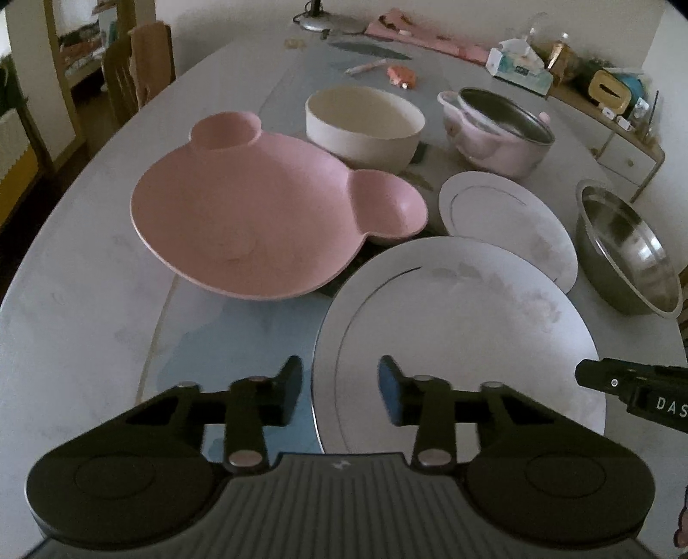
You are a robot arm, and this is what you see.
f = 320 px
nearer the camera, the surface at (278,352) or the surface at (291,221): surface at (278,352)
nearer the camera, the surface at (137,224) or the surface at (95,473): surface at (95,473)
nearer the camera, the surface at (430,447) or the surface at (65,302): surface at (430,447)
dist the surface at (95,473) to the surface at (137,224) (mm): 201
